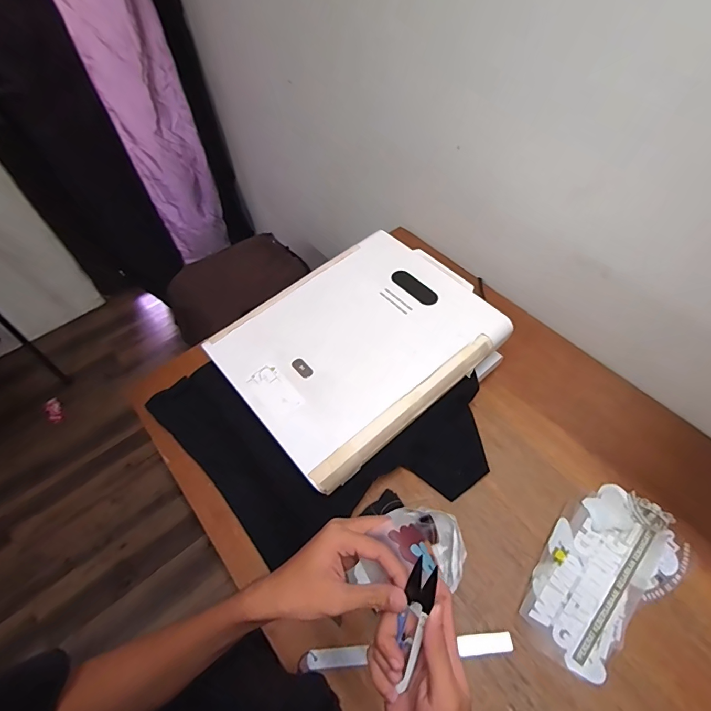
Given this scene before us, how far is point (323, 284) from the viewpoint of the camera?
893mm

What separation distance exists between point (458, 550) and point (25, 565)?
163.2 cm

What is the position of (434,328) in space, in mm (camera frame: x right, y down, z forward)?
(158, -54, 821)

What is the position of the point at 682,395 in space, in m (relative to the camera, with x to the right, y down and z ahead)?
(0.762, 0.092, 0.961)

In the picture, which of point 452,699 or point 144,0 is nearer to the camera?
point 452,699

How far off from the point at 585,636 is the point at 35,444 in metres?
2.05

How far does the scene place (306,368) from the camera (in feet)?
2.58

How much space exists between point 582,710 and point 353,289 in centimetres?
80.9

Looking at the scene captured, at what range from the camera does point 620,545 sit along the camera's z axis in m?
0.75

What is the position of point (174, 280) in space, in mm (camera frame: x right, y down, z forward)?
(-640, -264, 1460)

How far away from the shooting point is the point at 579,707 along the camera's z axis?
2.080 ft

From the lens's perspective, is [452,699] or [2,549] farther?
[2,549]

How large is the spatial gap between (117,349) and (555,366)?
76.66 inches

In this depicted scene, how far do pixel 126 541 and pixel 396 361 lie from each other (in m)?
1.36

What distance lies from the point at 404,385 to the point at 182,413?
49.0cm

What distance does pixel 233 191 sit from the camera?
2520mm

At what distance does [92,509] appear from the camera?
1605mm

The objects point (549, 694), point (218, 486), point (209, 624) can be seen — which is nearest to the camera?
point (209, 624)

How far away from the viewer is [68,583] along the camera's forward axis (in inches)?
57.73

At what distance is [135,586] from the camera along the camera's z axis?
1.46 metres

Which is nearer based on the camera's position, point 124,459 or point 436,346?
point 436,346

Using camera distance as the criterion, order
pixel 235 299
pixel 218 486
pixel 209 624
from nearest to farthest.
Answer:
pixel 209 624, pixel 218 486, pixel 235 299

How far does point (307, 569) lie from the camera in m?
0.35
